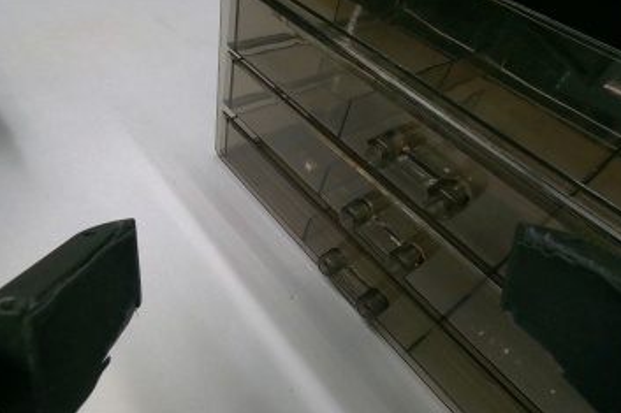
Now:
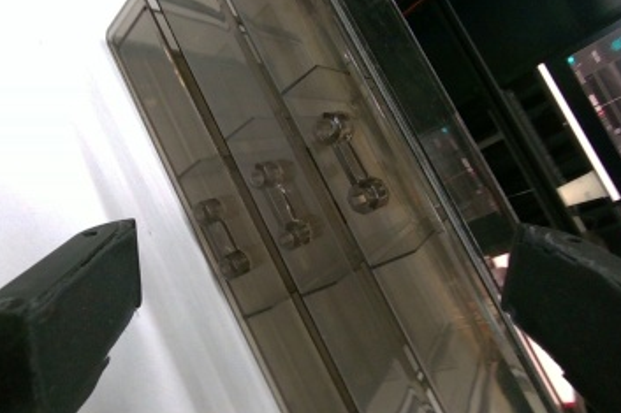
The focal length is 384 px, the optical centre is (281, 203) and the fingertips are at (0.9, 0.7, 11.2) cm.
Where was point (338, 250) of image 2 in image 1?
[461, 260]
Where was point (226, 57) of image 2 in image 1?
[286, 125]
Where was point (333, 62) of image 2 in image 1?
[366, 86]
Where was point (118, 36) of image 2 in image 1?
[222, 148]
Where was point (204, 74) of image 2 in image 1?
[281, 147]
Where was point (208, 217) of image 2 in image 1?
[330, 267]
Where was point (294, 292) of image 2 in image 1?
[438, 317]
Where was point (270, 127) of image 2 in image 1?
[346, 169]
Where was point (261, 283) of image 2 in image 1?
[407, 316]
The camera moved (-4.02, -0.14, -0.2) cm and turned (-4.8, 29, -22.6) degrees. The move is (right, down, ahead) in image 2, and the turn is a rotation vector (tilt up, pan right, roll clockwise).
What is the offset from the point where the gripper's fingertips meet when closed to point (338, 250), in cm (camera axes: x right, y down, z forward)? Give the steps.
In image 1: (461, 260)
Lens distortion: small
Corrected for the turn = (461, 260) rotated by (4.8, -29, 22.6) degrees = (233, 247)
Shift in x = 233 − 338 = -105 px
Pixels from centre = 233 − 281 = -48 px
Depth = (focal length × move right − pixels from centre × move ahead) ÷ shift = (384 × (-4.02) − (-48) × (-0.2)) ÷ (-105) = (-1543.68 − 9.6) ÷ (-105) = -1553.28 ÷ (-105) = 14.8 cm
Right of the camera = (x − centre x) × depth ÷ focal length = (338 − 281) × 14.8 ÷ 384 = 2.2 cm
Down from the camera = (y − centre y) × depth ÷ focal length = (250 − 203) × 14.8 ÷ 384 = 1.8 cm
From the fingertips = (right, down, depth) − fingertips = (2.2, 1.8, 14.8) − (0.9, 0.7, 11.2) = (1.3, 1.1, 3.6) cm
Between the fingers? no
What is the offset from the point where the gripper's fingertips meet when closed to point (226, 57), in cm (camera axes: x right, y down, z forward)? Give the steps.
In image 1: (286, 125)
Lens distortion: small
Corrected for the turn = (286, 125) rotated by (4.8, -29, 22.6) degrees = (122, 48)
Shift in x = 122 − 226 = -104 px
Pixels from centre = 122 − 281 = -159 px
Depth = (focal length × move right − pixels from centre × move ahead) ÷ shift = (384 × (-4.02) − (-159) × (-0.2)) ÷ (-104) = (-1543.68 − 31.8) ÷ (-104) = -1575.48 ÷ (-104) = 15.1 cm
Right of the camera = (x − centre x) × depth ÷ focal length = (226 − 281) × 15.1 ÷ 384 = -2.2 cm
Down from the camera = (y − centre y) × depth ÷ focal length = (57 − 203) × 15.1 ÷ 384 = -5.7 cm
From the fingertips = (right, down, depth) − fingertips = (-2.2, -5.7, 15.1) − (0.9, 0.7, 11.2) = (-3.1, -6.4, 3.9) cm
Between the fingers? no
